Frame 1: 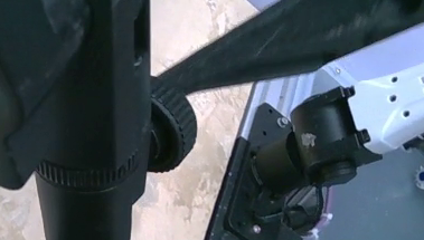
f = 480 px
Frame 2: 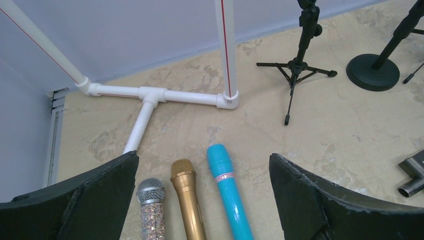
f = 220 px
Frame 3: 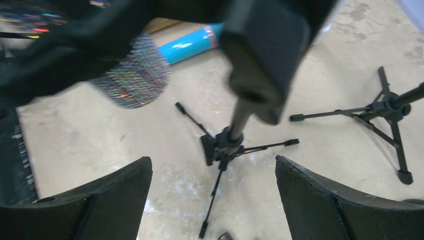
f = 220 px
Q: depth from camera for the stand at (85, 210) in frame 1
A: 8.1 cm
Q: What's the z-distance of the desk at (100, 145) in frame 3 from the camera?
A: 33.6 cm
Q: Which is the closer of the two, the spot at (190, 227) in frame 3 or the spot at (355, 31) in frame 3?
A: The spot at (190, 227) in frame 3
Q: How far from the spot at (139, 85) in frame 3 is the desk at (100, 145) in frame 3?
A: 28.0 cm
